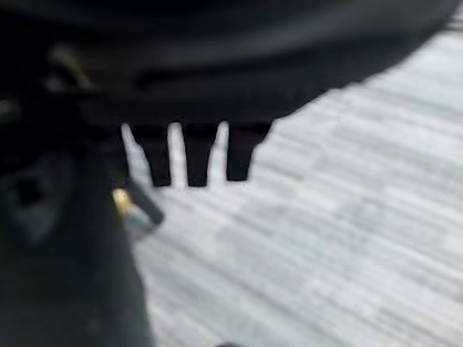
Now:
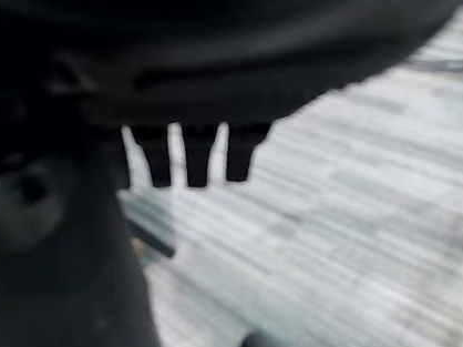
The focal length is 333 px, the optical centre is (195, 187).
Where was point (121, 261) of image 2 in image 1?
on the gripper
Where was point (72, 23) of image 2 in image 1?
on the gripper
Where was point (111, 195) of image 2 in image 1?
on the gripper
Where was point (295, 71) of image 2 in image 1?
on the gripper
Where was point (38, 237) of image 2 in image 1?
on the gripper
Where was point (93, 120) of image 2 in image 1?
on the gripper
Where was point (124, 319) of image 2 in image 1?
on the gripper
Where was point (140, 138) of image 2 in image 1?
on the gripper
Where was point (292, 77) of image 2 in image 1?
on the gripper
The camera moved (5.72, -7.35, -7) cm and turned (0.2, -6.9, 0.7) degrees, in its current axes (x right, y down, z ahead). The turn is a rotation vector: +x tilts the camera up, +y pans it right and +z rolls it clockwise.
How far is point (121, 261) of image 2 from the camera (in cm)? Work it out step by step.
Same point in image 1: it moves with the camera, so can't triangulate
Estimated depth ≈ 6.0 cm
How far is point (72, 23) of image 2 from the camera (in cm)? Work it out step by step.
Same point in image 1: it moves with the camera, so can't triangulate
Estimated depth ≈ 4.4 cm
